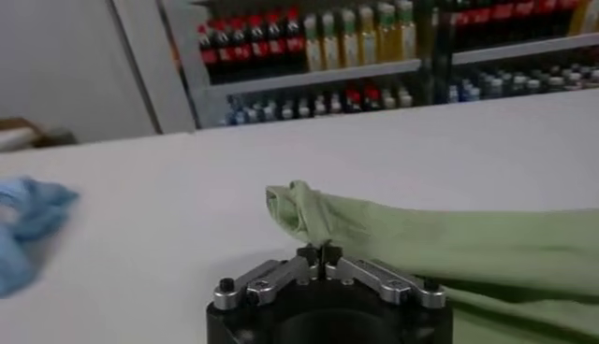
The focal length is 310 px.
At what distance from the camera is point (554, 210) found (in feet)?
1.009

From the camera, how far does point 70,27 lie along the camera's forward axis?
71.14 inches

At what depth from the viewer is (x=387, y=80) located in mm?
1442

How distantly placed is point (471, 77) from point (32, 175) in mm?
1525

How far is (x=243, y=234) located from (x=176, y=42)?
41.71 inches

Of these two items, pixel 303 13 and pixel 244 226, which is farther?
pixel 303 13

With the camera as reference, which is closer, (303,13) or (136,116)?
(303,13)

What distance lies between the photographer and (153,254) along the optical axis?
33.9cm

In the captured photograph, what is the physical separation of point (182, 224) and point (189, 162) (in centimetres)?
16.8

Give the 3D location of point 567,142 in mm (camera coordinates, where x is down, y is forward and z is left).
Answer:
(-46, 405, -355)

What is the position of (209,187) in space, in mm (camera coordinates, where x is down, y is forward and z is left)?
(15, 443, 130)

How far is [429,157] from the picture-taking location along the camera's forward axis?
426 millimetres

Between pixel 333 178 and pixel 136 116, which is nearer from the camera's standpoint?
pixel 333 178

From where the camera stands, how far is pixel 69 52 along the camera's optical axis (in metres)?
1.888

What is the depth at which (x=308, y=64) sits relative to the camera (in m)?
1.249

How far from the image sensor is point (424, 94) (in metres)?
1.205

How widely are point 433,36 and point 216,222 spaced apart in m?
1.034

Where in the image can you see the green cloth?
(375,229)
